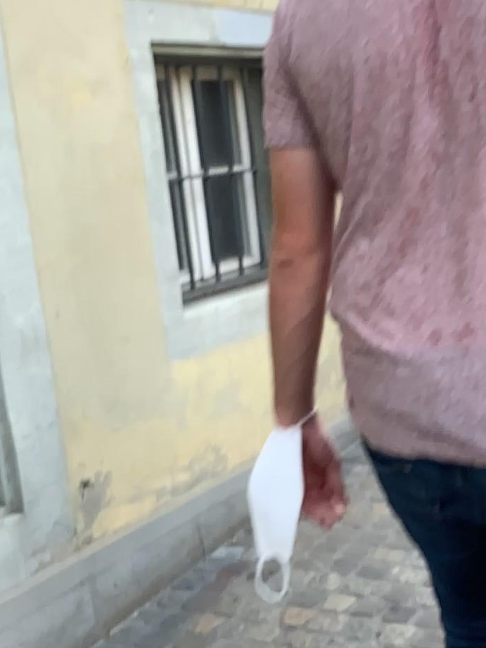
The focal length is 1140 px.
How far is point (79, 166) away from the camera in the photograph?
309 centimetres

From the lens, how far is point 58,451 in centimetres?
296

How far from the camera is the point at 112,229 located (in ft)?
10.3

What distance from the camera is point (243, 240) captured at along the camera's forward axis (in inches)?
158

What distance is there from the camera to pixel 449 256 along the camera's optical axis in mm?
1345

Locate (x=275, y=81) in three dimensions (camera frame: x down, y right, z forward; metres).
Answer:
(-0.31, 0.04, 1.45)

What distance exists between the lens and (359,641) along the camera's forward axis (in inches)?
110

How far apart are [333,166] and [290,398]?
37 cm

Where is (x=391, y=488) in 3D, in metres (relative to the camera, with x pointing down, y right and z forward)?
(0.22, 0.20, 1.51)

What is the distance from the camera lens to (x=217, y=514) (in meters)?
3.48

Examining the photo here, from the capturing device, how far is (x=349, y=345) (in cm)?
145

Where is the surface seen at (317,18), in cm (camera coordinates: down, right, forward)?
(-37, 9, 138)

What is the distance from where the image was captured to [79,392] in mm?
3092
